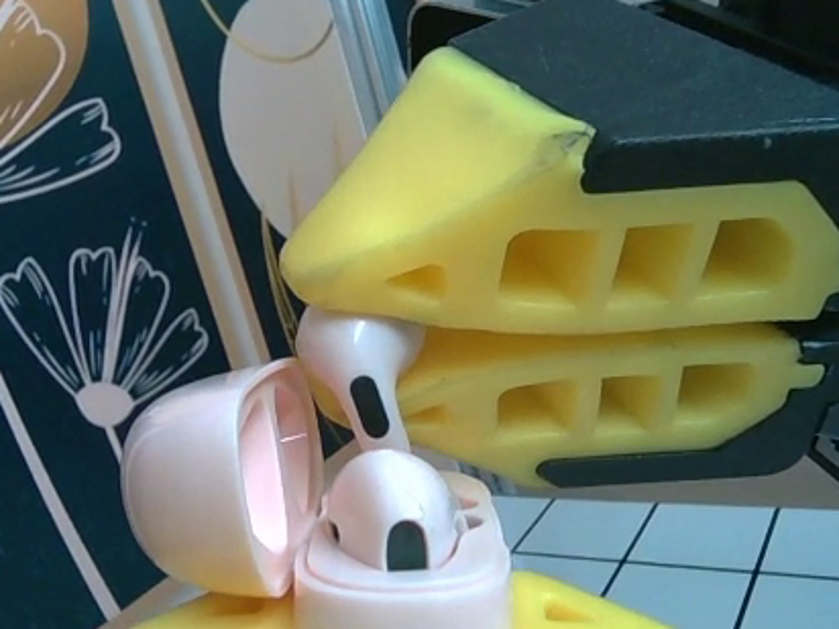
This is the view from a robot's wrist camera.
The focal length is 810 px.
Would pulling the small pale-pink plastic charging case at pixel x=225, y=452 to the left bring it closer to the centre of the photo? Answer in JSON. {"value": "no"}
To push the small pale-pink plastic charging case at pixel x=225, y=452 off the nearer of the photo's left and right edges, which side of it do I poke, right or left? Answer in JSON. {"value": "right"}
